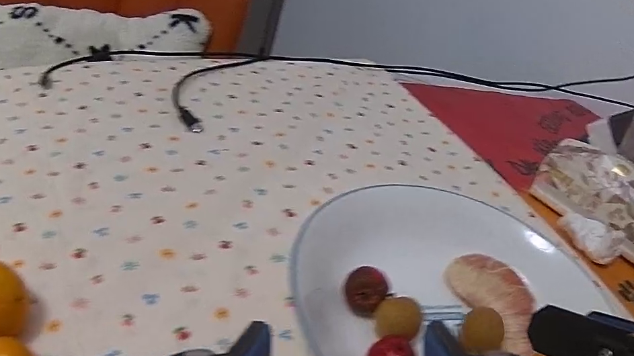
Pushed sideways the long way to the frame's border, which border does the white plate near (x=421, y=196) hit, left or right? left
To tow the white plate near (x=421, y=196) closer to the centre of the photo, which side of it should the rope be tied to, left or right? left
